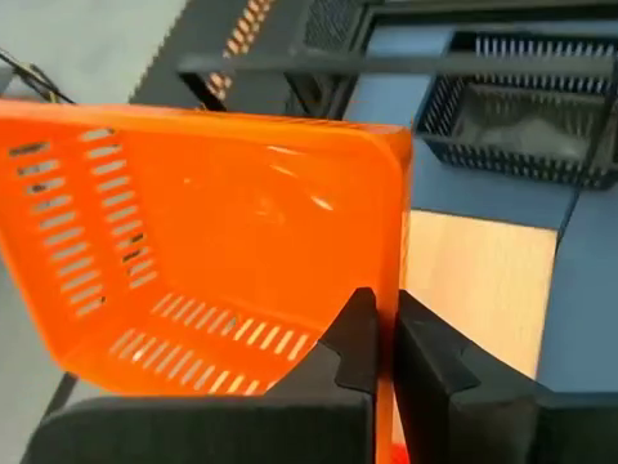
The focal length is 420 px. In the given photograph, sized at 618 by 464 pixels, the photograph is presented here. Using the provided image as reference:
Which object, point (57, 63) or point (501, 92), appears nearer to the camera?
point (501, 92)

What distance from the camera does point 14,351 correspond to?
1636mm

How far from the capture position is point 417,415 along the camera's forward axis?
0.079m

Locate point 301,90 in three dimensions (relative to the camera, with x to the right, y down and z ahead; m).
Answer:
(-0.006, -0.144, 0.431)

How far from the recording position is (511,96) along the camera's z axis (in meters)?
0.340

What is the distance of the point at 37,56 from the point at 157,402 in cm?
304.9

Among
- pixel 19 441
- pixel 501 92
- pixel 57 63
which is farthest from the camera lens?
pixel 57 63

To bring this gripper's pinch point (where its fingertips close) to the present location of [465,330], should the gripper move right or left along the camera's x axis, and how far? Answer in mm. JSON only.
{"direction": "right", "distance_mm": 74}

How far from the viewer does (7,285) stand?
179.8cm

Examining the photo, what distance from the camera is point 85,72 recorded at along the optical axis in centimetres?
224.0

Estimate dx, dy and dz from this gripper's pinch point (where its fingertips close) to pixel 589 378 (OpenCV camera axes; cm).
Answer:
(15.5, 7.3, 13.6)

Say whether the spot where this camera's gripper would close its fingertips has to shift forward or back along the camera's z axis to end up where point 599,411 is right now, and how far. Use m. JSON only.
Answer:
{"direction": "back", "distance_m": 0.075}

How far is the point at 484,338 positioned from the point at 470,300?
24 mm

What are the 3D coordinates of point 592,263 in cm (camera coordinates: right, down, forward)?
(19.6, 2.2, 26.8)

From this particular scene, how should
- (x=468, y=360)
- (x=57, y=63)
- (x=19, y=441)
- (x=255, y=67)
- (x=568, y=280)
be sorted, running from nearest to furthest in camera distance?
(x=468, y=360) < (x=255, y=67) < (x=568, y=280) < (x=19, y=441) < (x=57, y=63)

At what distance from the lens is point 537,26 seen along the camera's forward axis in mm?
362

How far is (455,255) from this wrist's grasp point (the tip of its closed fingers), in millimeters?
174

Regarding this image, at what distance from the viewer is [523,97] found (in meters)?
0.336

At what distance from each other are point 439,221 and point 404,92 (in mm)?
168

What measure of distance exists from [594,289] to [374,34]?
326 millimetres

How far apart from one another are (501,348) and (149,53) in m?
2.258

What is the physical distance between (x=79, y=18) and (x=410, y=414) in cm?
302.7

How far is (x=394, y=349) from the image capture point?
0.093 metres

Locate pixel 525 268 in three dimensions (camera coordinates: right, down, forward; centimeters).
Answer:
(13.4, 2.3, 24.5)

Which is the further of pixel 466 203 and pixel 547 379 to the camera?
pixel 466 203

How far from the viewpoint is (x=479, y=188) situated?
0.321 m
